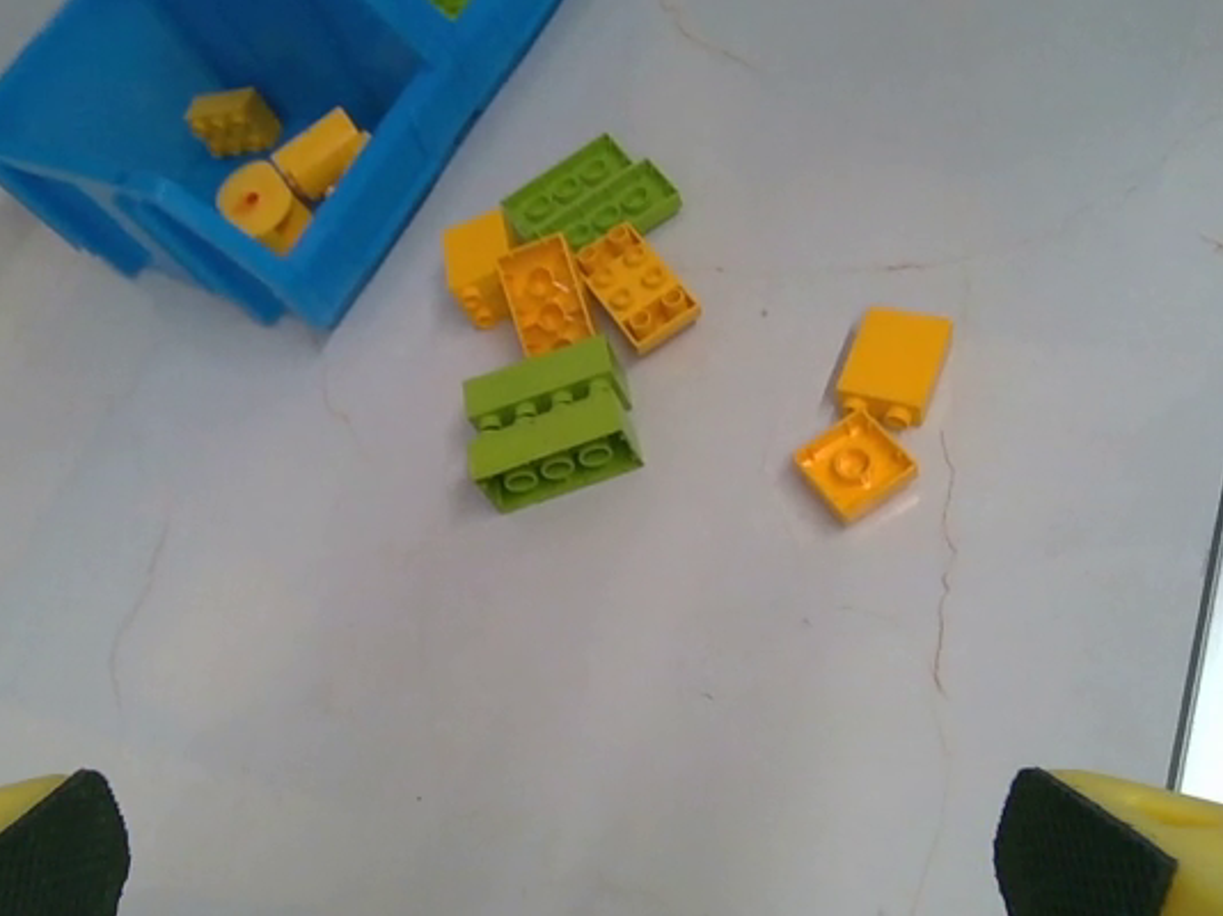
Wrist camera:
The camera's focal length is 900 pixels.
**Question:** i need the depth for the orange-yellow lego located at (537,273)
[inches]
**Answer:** Its depth is about 15.4 inches.

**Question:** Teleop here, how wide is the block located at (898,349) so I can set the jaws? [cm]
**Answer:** My estimate is 3.2 centimeters.

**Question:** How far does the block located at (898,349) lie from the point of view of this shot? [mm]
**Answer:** It's roughly 331 millimeters from the lens.

